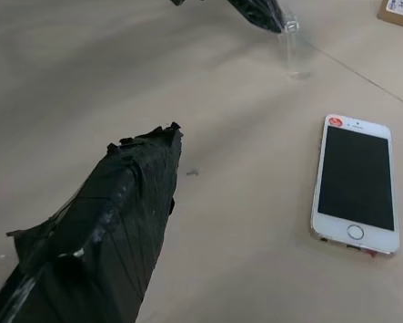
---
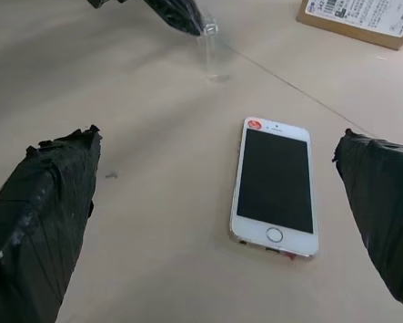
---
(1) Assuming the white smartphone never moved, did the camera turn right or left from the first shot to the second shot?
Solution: Right.
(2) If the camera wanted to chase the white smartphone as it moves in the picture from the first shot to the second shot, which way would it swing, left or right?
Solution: Left.
